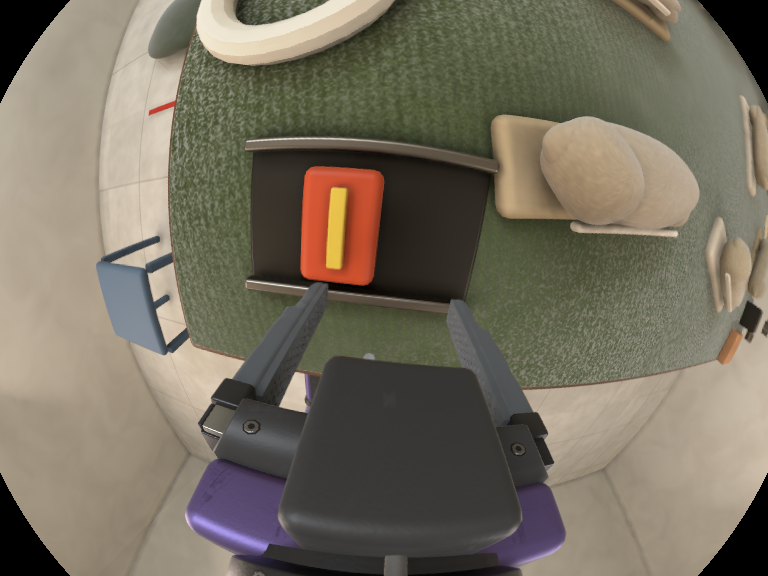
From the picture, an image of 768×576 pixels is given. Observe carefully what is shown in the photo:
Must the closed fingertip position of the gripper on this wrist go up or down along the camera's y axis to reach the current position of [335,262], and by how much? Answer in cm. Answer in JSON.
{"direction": "up", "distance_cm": 2.9}

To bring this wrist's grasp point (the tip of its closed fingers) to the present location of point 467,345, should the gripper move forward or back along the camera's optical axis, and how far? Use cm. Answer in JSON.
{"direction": "back", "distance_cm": 4.5}

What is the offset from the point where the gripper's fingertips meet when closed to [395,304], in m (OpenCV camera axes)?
(0.007, 0.005, 0.060)

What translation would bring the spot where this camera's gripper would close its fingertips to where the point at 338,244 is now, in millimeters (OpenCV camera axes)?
(-36, -41, 12)

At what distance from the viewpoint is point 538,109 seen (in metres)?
0.168

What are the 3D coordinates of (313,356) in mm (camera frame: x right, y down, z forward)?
(-80, 78, 277)

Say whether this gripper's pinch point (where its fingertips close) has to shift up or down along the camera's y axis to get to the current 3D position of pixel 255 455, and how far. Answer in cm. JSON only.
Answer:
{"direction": "down", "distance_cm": 2.7}

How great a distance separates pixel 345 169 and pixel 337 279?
0.275 ft

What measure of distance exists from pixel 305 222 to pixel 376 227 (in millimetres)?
53

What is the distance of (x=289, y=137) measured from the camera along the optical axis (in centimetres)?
17.6

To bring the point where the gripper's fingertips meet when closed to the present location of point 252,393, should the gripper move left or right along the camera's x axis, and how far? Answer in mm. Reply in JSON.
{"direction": "left", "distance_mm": 45}

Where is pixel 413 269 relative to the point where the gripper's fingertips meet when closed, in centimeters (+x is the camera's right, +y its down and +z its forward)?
(2.4, -2.7, 6.4)

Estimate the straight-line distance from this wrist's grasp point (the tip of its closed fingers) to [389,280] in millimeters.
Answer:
71

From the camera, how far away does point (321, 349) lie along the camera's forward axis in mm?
273

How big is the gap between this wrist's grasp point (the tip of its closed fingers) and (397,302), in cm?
6.0

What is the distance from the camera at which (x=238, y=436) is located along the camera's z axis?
46 mm

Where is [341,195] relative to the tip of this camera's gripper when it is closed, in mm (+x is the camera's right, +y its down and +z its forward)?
(-32, -74, -1)

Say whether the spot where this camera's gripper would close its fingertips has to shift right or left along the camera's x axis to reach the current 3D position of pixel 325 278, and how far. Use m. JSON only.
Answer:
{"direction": "left", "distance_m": 0.049}

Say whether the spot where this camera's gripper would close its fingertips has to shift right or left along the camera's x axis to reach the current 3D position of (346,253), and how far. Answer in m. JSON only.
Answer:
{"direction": "left", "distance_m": 0.031}

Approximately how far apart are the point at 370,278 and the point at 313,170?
9.3cm
